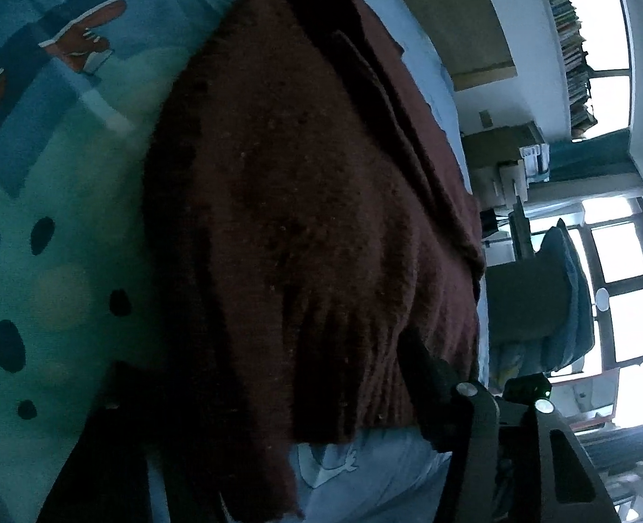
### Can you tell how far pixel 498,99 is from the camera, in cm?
Around 155.2 cm

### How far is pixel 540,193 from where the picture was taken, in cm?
Around 180.0 cm

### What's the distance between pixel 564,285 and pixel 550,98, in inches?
Around 59.3 in

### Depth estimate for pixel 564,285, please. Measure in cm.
Around 92.1 cm

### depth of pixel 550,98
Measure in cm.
Around 133.9 cm

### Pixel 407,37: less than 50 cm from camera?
Nope

